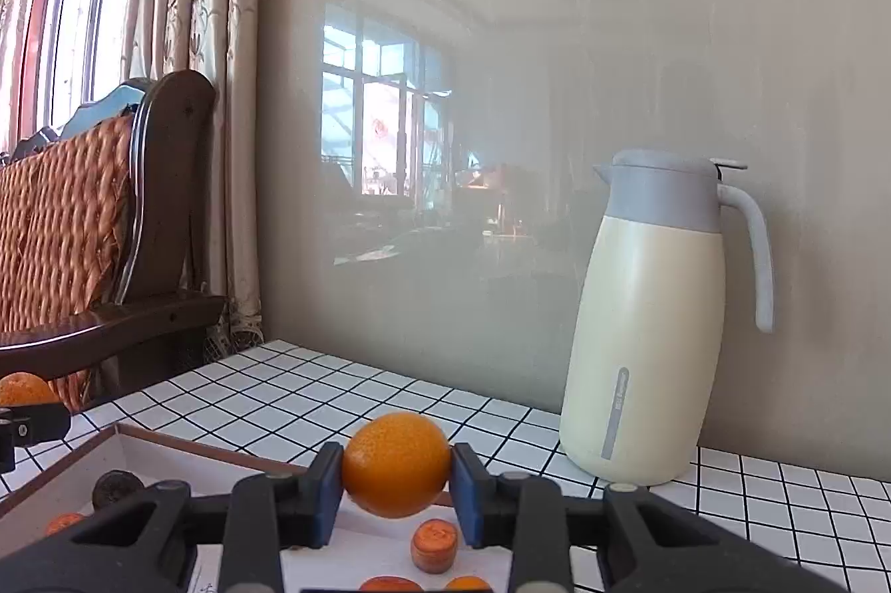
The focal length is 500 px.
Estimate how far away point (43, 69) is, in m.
1.399
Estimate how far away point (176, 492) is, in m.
0.085
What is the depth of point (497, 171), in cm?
52.0
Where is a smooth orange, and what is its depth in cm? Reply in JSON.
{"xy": [396, 463], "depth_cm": 12.6}
